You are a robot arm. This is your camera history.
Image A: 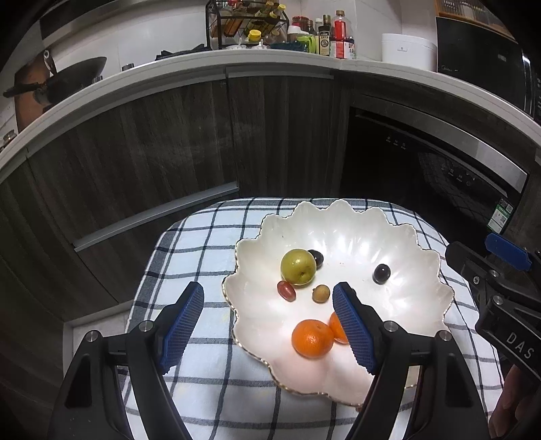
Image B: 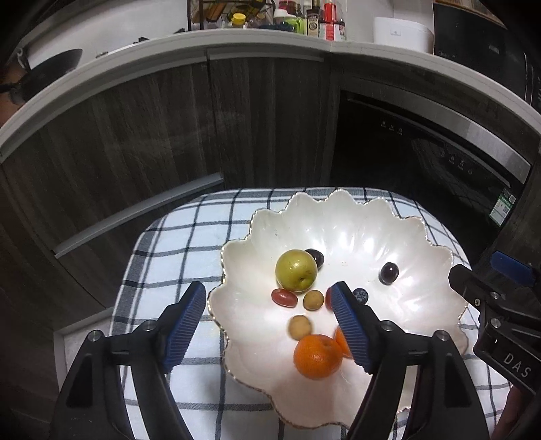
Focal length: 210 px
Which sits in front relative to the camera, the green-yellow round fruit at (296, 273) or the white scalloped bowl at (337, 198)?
green-yellow round fruit

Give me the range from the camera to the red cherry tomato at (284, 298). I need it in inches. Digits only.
8.8

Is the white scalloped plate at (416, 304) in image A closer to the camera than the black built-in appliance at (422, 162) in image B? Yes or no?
yes

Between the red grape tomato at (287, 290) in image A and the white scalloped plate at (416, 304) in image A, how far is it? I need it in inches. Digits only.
7.3

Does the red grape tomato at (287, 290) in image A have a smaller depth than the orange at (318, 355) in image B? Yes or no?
no

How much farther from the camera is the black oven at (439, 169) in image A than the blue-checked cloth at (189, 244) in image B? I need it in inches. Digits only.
3.3

